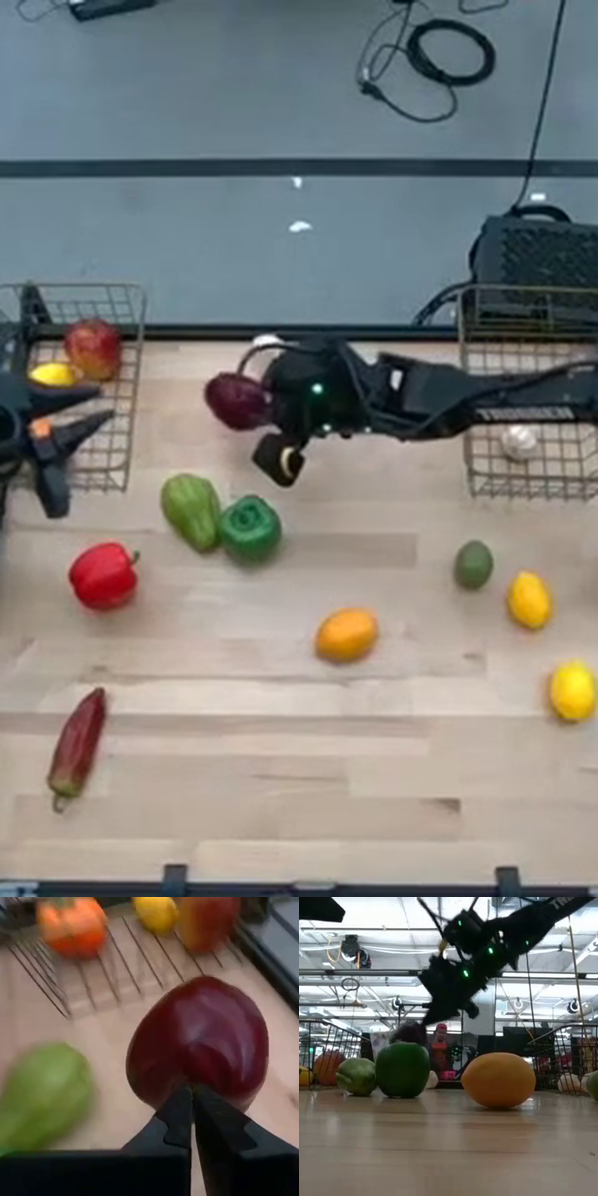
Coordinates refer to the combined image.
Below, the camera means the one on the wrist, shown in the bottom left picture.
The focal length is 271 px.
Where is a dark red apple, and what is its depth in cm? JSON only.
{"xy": [199, 1042], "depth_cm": 11.6}
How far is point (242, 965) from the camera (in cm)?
35.6
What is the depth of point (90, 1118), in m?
0.25
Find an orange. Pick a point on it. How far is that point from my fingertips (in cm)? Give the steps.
Where the fingertips would meet: pixel (197, 1093), depth ≈ 10.9 cm
Orange: pixel (74, 927), depth ≈ 31.3 cm
Ahead = object depth − fingertip depth = 31.3 − 10.9 = 20.4 cm
Right of the fingertips ≈ -12.4 cm
Down from the fingertips ≈ -15.9 cm
Distance = √(ahead² + right² + down²) = √(20.4² + (-12.4)² + (-15.9)²) = 28.7 cm
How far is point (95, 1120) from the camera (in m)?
0.24
